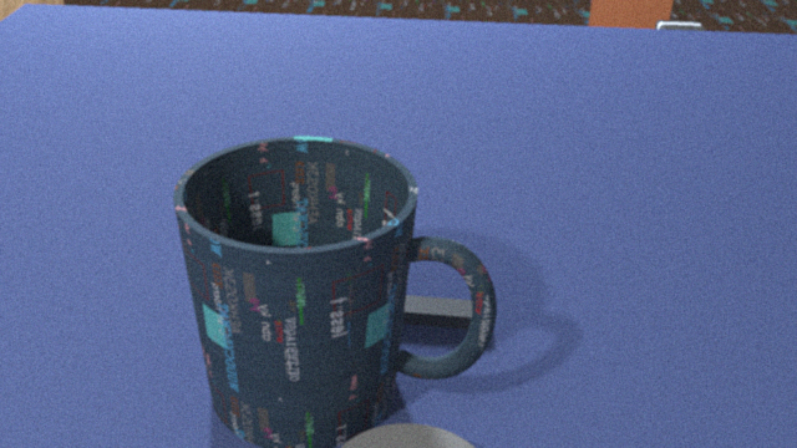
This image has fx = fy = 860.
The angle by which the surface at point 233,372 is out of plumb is 4°.
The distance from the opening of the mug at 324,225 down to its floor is 3.8 inches.
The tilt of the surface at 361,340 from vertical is 4°.
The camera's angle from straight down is 59°.
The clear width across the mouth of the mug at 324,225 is 3.5 inches.
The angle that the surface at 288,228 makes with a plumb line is 4°.
